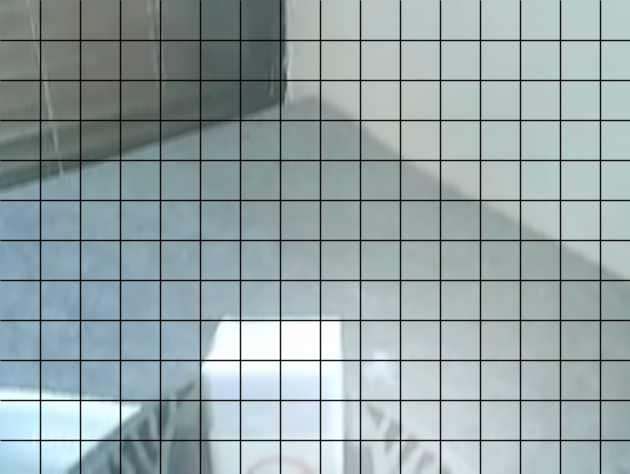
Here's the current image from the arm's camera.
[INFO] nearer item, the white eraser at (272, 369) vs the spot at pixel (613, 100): white eraser at (272, 369)
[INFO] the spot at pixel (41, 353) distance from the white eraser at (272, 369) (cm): 36.7
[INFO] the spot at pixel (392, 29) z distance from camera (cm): 58.7
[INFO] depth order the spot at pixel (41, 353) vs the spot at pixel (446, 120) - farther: spot at pixel (446, 120)
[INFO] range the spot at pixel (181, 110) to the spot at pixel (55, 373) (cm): 30.7
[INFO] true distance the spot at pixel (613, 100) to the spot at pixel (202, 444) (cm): 40.2
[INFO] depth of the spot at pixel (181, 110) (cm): 69.2
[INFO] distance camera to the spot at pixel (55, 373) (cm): 43.7
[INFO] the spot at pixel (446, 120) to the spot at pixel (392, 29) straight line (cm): 7.2
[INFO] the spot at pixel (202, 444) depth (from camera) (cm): 11.7
